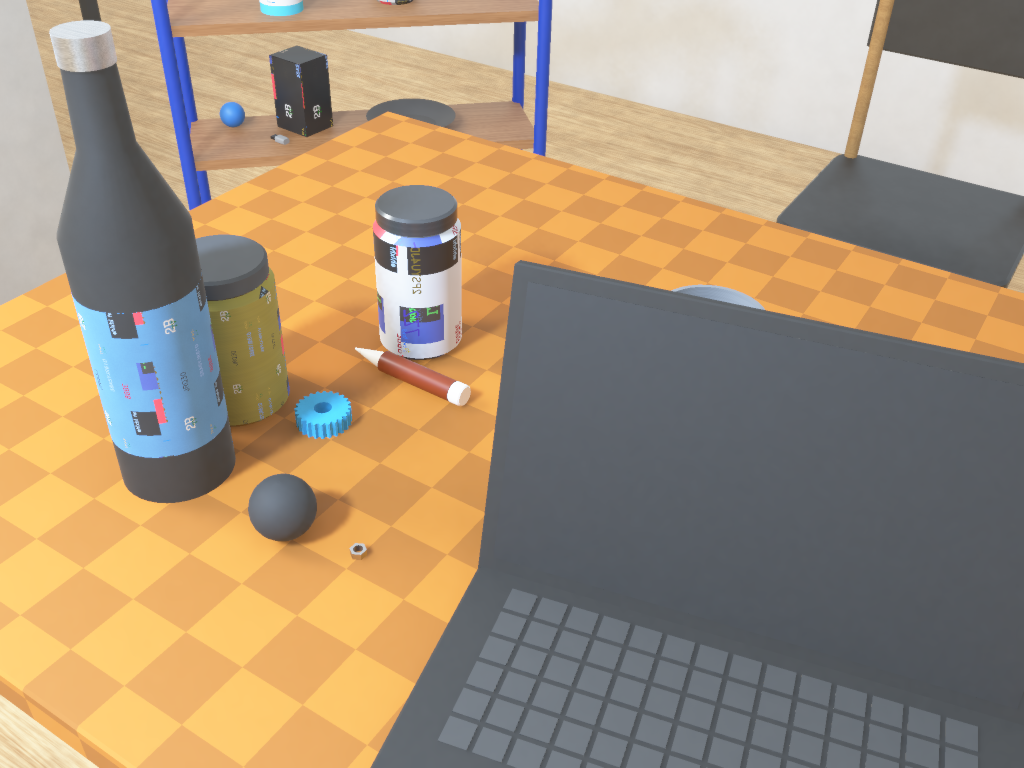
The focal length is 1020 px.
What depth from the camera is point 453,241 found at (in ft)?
2.51

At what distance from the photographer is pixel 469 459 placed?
723 millimetres

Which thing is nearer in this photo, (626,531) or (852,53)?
(626,531)

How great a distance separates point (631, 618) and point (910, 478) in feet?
0.58

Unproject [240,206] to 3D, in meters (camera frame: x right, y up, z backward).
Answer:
(-0.272, 0.178, -1.024)

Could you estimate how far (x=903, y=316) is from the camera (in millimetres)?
887

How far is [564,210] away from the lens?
1.03 m

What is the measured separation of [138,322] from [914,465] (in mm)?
436

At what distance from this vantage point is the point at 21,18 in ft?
6.96

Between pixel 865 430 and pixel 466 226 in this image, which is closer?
pixel 865 430

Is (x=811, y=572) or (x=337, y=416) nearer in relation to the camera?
(x=811, y=572)

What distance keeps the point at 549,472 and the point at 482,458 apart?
143mm

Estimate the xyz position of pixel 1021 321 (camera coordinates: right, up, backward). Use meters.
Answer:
(0.442, 0.054, -0.885)

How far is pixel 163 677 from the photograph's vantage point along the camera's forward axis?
1.866 feet

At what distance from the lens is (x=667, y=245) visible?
97.9cm

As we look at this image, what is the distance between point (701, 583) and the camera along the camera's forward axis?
1.897ft

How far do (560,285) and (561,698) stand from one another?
0.729 feet
